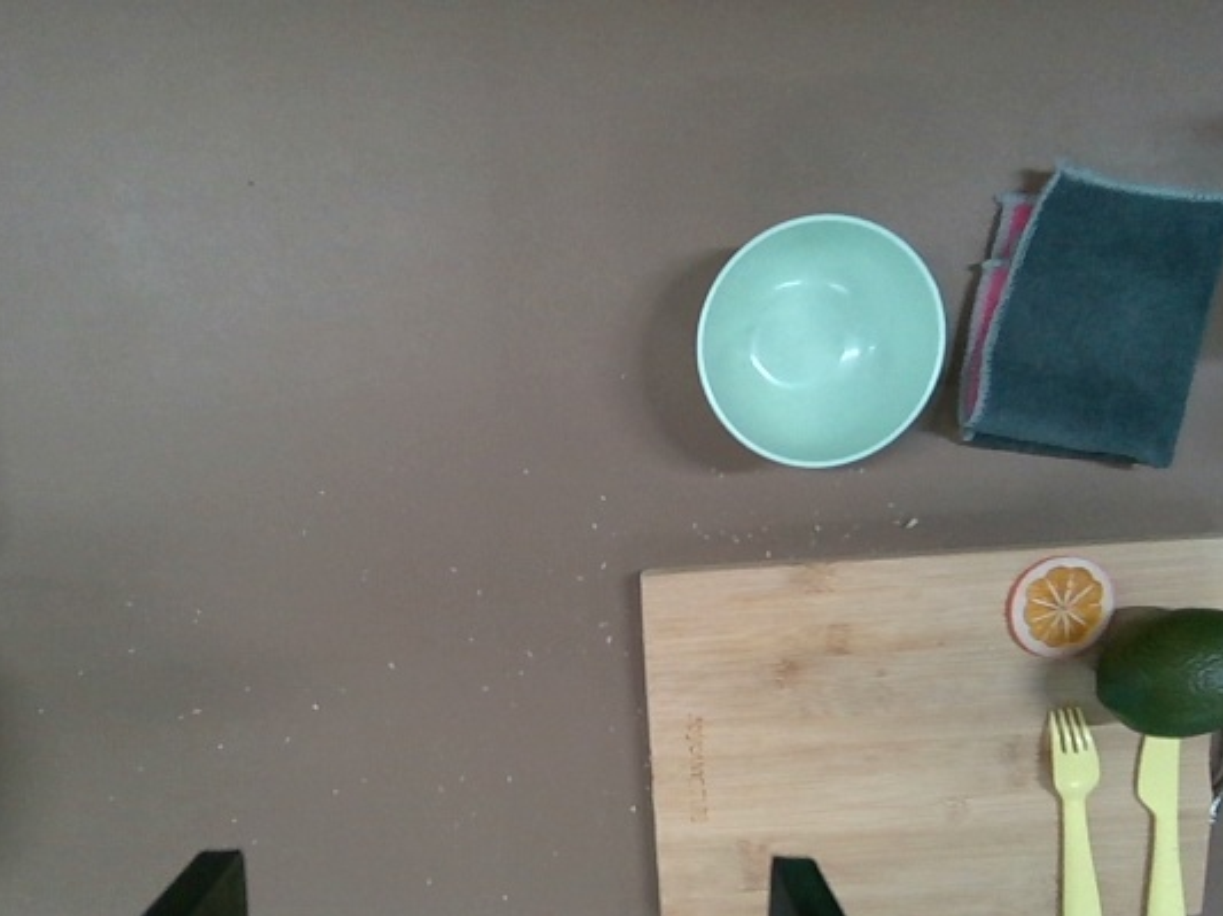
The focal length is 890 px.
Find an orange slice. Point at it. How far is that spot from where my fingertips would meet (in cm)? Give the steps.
Where the fingertips would meet: pixel (516, 878), depth ≈ 16.4 cm
Orange slice: pixel (1056, 607), depth ≈ 49.0 cm
Ahead = object depth − fingertip depth = 49.0 − 16.4 = 32.6 cm
Right of the fingertips ≈ 27.8 cm
Down from the fingertips ≈ -3.1 cm
Total distance = √(ahead² + right² + down²) = √(32.6² + 27.8² + (-3.1)²) = 43.0 cm
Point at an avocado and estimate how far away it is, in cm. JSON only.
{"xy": [1189, 671], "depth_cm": 44.3}
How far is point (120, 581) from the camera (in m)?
0.525
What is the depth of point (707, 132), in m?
0.456
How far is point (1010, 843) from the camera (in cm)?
52.7
